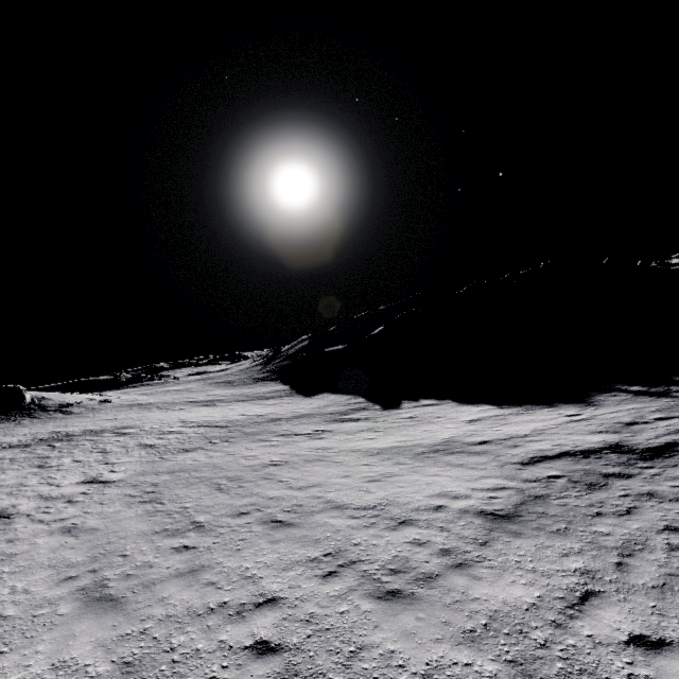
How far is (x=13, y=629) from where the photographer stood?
6.19 meters

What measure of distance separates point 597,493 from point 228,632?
403 inches

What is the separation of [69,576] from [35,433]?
2553 centimetres

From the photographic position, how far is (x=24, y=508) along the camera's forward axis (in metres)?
11.8

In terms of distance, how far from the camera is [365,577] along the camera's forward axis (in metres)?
7.04

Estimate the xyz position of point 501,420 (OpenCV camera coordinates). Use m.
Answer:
(8.80, 4.42, 18.47)

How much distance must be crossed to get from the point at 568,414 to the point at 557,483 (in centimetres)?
833

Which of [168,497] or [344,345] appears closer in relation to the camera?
[168,497]

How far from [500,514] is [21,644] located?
1042 cm

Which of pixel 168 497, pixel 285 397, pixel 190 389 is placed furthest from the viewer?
pixel 190 389

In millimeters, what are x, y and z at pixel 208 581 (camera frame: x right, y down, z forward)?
(-2791, 5163, 7230)

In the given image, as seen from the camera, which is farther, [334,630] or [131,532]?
[131,532]

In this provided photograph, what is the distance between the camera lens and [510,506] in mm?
9594

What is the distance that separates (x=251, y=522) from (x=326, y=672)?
5289 millimetres

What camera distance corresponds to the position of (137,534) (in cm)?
948

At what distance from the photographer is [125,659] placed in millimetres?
5430

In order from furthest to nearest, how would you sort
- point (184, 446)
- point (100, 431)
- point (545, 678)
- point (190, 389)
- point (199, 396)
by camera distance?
point (190, 389) > point (199, 396) > point (100, 431) > point (184, 446) > point (545, 678)

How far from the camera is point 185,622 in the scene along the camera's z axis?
614 cm

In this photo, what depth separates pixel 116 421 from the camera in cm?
2950

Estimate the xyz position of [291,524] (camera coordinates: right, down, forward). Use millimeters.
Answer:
(-1347, 5168, 9477)

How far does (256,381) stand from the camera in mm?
57281

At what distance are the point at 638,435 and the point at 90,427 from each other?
35221mm

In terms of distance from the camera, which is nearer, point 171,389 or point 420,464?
point 420,464
